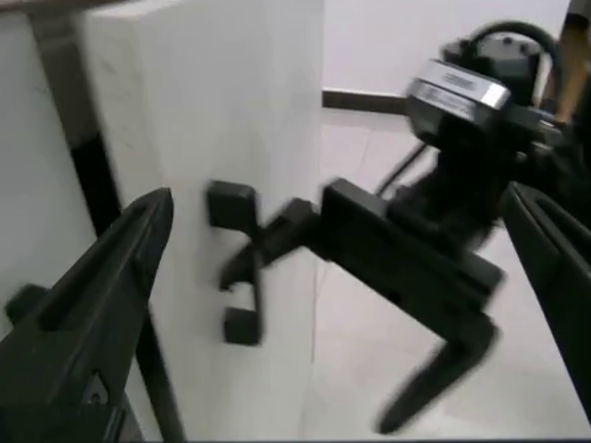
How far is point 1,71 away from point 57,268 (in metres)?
0.077

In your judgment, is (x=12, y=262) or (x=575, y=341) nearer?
(x=575, y=341)

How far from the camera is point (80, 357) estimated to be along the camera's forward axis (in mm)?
74

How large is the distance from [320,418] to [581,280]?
77.5cm

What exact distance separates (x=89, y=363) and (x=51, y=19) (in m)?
0.126

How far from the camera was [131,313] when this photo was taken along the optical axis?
98 mm

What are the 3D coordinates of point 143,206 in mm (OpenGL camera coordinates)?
(-41, 4, -116)

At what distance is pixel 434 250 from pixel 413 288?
0.024 meters

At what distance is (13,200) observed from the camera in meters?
0.150

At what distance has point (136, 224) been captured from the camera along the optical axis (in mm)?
110

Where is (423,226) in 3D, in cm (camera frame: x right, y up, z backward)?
(6.5, -0.3, -21.8)

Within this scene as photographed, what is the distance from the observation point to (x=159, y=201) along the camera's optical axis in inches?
4.72

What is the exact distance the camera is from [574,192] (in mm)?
246

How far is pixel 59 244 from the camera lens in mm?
174

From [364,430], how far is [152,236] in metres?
0.768

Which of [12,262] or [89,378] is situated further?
[12,262]

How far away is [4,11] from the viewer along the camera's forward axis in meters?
0.133

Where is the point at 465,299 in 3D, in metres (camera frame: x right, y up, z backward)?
(0.085, -0.039, -0.213)

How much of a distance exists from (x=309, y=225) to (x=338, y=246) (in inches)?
0.84

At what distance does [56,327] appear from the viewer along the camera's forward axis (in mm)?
81
